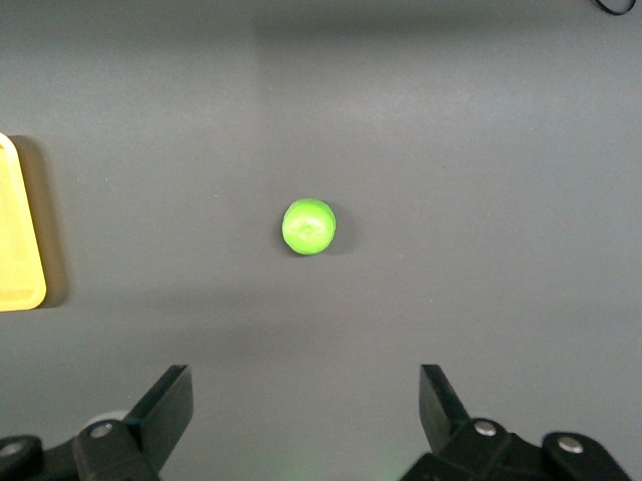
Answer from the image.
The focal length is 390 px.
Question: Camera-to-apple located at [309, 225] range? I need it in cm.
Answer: 52.0

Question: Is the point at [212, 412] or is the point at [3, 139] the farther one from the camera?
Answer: point at [212, 412]

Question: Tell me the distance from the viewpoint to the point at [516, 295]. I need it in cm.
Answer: 60.4

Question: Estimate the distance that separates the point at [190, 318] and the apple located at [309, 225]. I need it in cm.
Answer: 26.0

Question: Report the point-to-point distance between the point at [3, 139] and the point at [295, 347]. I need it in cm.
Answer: 51.8

